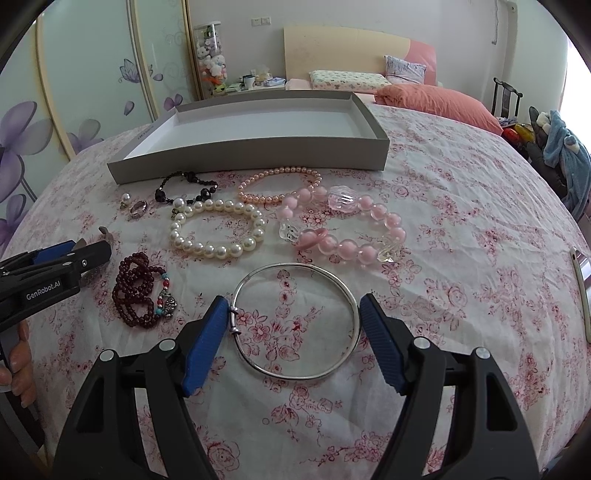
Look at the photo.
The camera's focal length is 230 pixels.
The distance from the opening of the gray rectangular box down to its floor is 3.3 cm.
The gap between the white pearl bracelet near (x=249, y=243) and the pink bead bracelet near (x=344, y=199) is 1.0 cm.
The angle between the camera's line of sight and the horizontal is 50°.
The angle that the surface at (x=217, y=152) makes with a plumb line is 3°.
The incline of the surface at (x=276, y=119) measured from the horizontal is 1°.
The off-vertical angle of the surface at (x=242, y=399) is 90°.
